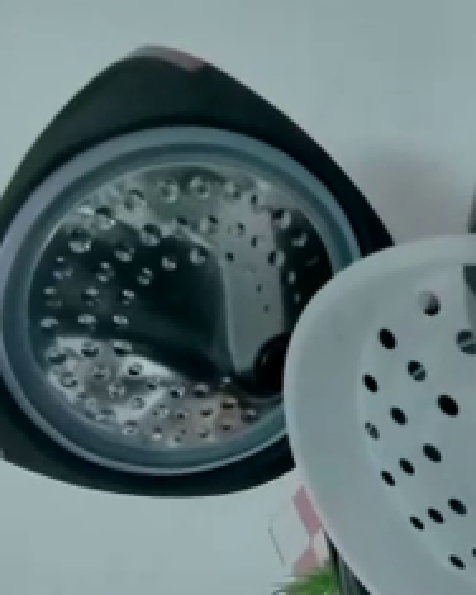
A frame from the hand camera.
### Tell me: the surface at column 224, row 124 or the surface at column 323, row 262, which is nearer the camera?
Going with the surface at column 224, row 124.

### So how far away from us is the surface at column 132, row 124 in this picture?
Maybe 0.142 m.

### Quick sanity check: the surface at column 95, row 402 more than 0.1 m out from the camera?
Yes

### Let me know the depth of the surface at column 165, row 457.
Close to 0.237 m.

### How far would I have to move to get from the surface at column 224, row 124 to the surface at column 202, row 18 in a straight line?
Best guess: 0.231 m.

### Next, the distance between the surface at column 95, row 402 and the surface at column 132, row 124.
Close to 0.163 m.

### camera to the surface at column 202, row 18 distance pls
The surface at column 202, row 18 sits about 0.274 m away.

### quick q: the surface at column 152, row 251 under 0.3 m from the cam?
Yes

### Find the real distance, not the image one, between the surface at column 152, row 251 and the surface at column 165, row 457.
I get 0.150 m.

